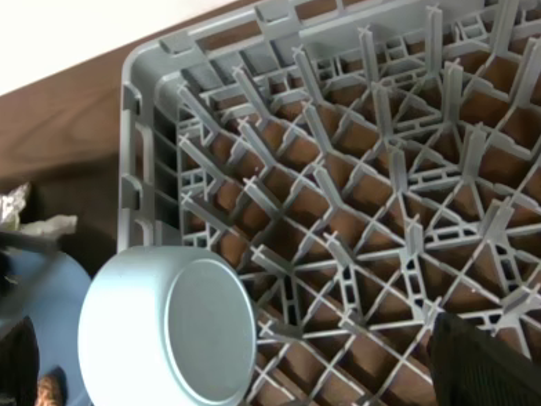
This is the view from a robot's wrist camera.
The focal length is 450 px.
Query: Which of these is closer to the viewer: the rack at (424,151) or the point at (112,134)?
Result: the rack at (424,151)
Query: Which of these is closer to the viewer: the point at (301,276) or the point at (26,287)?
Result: the point at (26,287)
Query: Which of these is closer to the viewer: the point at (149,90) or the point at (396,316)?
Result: the point at (396,316)
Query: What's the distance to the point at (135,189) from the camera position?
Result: 14.9 in
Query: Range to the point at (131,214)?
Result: 14.2 in
